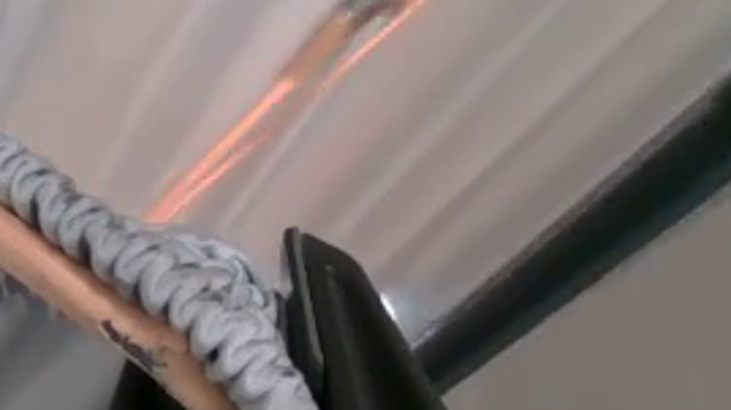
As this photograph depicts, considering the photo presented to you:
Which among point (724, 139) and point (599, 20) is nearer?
point (724, 139)

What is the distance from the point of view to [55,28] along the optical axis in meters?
1.001

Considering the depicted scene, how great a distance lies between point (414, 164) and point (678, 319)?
1.450 feet

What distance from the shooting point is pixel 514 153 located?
1485 millimetres

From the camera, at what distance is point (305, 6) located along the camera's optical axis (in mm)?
1130

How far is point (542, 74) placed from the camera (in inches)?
53.13

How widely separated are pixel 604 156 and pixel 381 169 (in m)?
0.374

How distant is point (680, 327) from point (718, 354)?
0.209ft

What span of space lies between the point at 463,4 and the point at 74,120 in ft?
1.716

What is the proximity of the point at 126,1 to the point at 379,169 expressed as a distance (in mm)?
529

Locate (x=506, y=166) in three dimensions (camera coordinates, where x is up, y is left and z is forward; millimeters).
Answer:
(58, -217, 1513)

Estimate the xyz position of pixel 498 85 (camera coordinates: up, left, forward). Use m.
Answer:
(0.168, -0.179, 1.346)

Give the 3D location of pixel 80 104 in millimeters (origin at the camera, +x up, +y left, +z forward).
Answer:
(134, 373, 1116)

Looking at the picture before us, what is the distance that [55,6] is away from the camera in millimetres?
974

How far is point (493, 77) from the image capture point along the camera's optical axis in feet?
4.347

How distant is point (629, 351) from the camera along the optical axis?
1418 mm

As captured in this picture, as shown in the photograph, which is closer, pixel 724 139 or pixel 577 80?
pixel 724 139

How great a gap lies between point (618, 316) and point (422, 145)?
39.9 centimetres

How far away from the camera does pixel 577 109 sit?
4.703 feet

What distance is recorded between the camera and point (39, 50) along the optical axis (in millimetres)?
1014

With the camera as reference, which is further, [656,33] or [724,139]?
[656,33]
